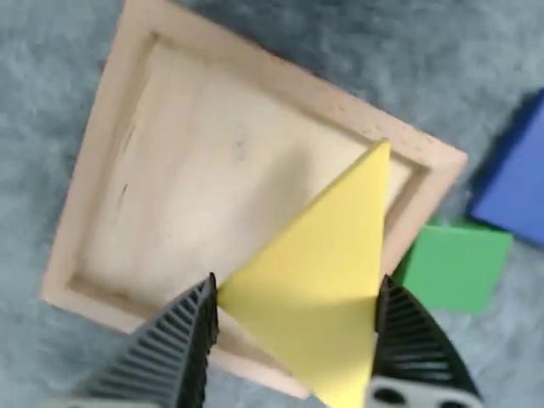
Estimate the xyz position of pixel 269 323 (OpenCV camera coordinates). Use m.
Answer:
(0.000, 0.035, 0.116)

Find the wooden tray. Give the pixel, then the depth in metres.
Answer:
(103, 127), 0.133 metres

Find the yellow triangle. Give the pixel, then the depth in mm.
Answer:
(327, 264), 109 mm

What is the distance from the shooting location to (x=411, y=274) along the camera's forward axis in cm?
16.2

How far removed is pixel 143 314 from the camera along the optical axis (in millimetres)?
180

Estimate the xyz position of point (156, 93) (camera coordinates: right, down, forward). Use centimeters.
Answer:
(-4.0, -3.9, 13.4)

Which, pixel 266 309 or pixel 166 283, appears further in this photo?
pixel 166 283

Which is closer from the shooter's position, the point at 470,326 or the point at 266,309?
the point at 266,309

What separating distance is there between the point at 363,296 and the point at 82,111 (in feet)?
0.382

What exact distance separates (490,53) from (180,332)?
0.128 metres

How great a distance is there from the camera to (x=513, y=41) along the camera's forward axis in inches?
4.93

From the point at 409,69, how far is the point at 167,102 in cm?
8.4

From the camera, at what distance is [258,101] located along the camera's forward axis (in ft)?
0.441

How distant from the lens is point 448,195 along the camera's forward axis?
0.503ft

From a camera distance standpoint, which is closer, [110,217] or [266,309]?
[266,309]

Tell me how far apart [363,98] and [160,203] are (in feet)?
0.288

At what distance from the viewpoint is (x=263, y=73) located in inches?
5.11

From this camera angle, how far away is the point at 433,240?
6.07 inches

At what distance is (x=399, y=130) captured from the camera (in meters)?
0.136
